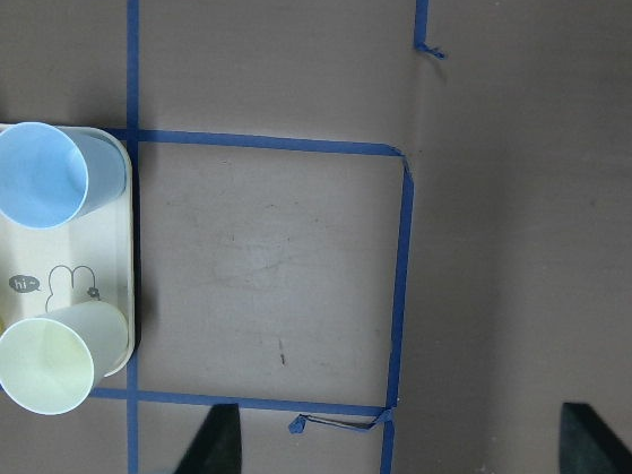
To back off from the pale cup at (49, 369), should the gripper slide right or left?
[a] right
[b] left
a
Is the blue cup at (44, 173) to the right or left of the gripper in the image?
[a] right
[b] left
b
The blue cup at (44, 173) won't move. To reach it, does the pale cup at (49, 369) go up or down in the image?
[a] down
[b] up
b
